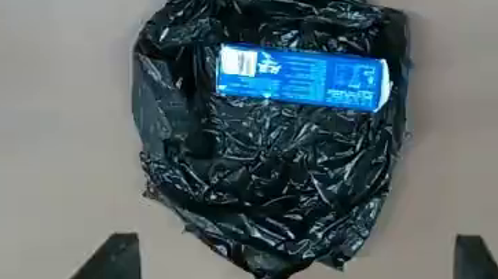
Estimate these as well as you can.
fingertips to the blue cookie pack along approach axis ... 41.9 centimetres.
